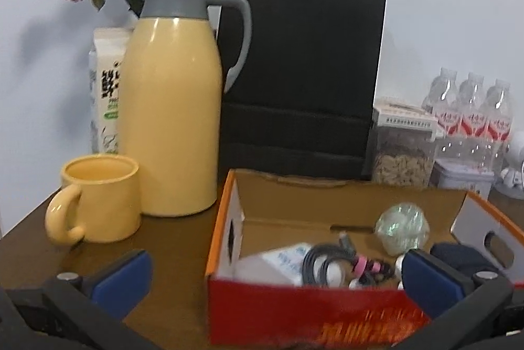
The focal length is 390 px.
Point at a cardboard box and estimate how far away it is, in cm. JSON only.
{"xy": [264, 211], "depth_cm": 49.8}
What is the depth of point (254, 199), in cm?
49.2
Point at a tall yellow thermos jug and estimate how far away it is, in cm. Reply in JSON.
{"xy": [170, 71], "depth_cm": 44.6}
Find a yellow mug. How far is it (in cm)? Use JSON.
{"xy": [97, 204], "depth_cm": 39.5}
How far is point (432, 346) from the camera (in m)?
0.07
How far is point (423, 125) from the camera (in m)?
0.57
